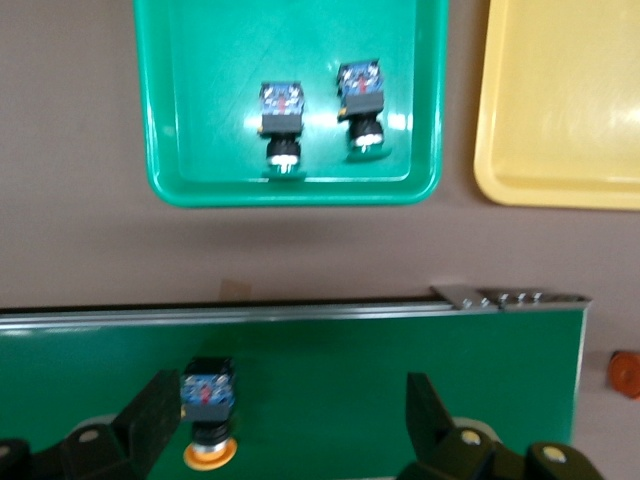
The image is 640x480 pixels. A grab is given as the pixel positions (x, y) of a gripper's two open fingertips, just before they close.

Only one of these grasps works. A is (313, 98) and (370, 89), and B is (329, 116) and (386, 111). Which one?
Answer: B

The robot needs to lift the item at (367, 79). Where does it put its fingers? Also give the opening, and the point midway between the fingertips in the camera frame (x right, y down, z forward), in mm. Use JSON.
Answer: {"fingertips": [[324, 114], [391, 110]], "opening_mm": 59, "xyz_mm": [31, -114, 340]}

